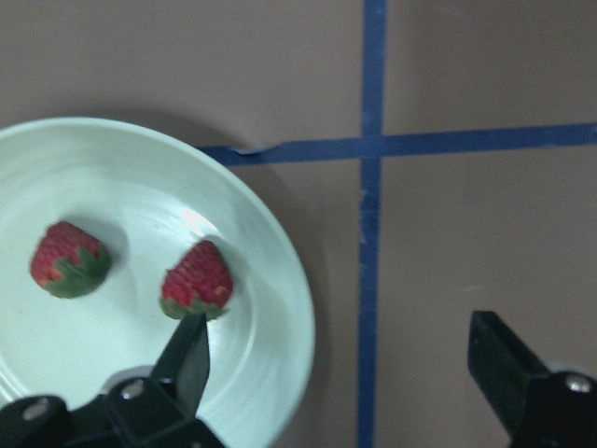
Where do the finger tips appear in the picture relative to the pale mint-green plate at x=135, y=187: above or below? Below.
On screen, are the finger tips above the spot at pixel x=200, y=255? No.
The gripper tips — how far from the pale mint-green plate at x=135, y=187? About 11.1 cm.
